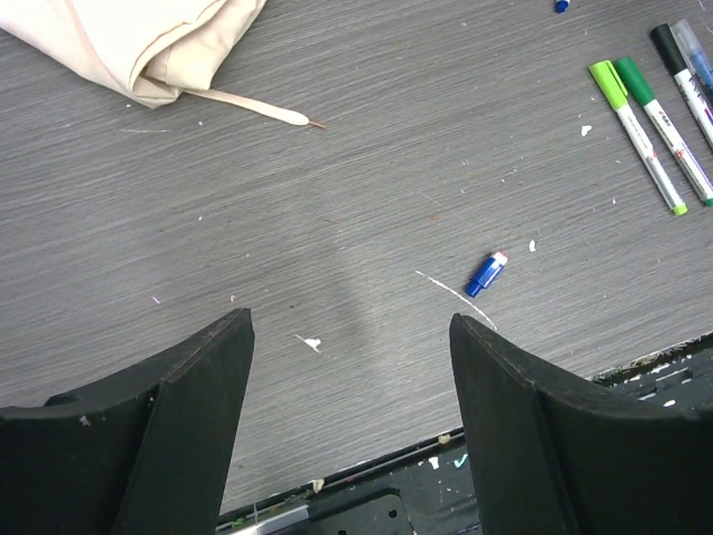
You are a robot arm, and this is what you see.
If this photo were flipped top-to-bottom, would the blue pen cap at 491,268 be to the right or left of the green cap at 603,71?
left
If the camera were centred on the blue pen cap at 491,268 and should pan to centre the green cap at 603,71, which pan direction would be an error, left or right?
left
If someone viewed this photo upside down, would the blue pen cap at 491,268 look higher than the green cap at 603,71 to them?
yes
